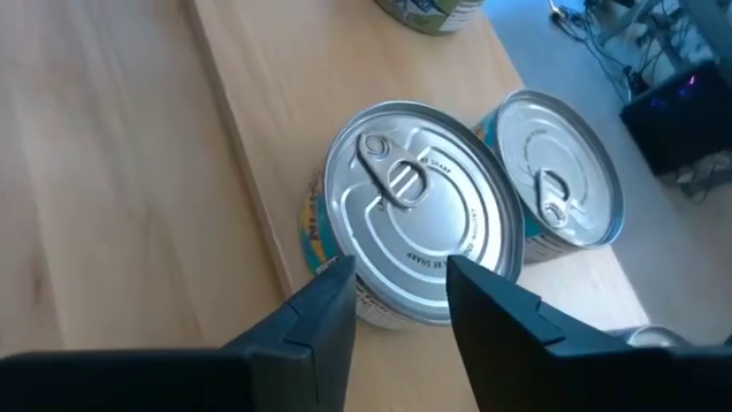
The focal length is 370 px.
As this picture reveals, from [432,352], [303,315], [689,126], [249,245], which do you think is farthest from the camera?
[689,126]

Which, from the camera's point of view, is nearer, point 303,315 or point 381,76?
point 303,315

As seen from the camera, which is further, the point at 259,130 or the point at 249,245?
the point at 249,245

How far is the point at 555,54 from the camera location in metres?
2.204

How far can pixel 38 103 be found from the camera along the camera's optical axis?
0.163m

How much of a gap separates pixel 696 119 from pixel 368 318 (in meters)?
2.619

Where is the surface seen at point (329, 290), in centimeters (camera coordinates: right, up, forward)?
(-0.8, -1.8, 8.0)

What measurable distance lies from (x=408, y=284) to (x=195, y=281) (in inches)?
3.89

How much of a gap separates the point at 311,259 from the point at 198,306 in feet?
0.204

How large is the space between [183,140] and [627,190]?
232.5cm

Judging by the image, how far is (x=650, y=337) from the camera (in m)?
0.165

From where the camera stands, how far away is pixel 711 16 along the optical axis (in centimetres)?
211.0

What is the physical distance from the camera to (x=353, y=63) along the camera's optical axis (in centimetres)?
19.1

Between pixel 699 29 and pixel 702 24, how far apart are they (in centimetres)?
2.8

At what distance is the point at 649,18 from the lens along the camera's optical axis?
2.500 metres

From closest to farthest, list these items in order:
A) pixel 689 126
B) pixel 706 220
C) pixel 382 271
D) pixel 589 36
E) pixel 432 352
pixel 382 271
pixel 432 352
pixel 689 126
pixel 706 220
pixel 589 36

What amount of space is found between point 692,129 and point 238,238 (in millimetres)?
2622

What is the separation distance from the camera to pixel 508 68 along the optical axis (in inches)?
9.84

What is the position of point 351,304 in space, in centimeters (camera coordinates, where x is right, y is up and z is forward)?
(-0.3, -2.3, 8.8)

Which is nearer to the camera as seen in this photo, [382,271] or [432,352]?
[382,271]

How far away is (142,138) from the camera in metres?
0.176

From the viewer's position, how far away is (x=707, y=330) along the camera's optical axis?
1.807 m

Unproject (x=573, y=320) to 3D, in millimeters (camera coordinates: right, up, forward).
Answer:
(38, -21, 67)
